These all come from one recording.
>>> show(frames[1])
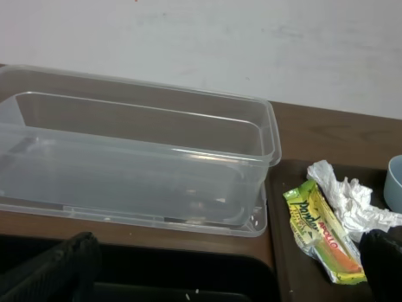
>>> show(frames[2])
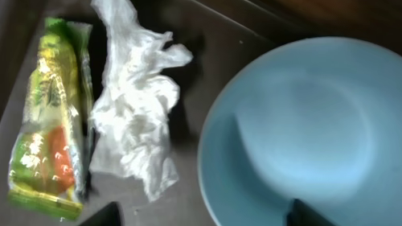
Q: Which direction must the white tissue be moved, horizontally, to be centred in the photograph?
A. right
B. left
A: A
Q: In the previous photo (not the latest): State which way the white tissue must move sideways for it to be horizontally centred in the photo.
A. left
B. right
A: A
